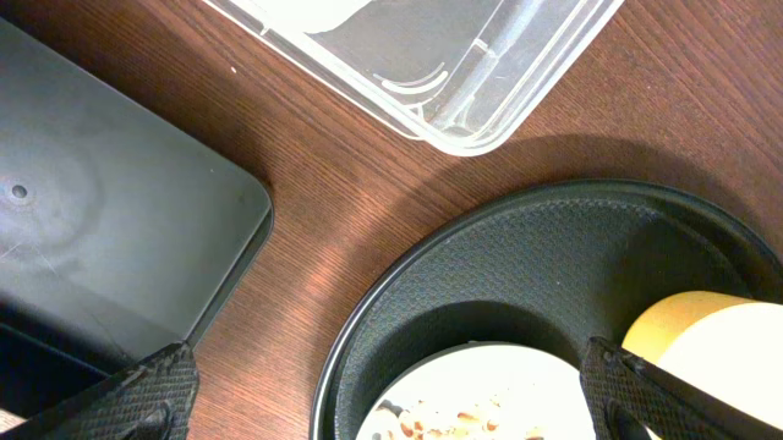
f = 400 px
(1) My fingers vs the round black tray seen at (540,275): how far apart, left to right?
Solution: 0.102 m to the right
(2) Say the depth of the round black tray.
Solution: 0.272 m
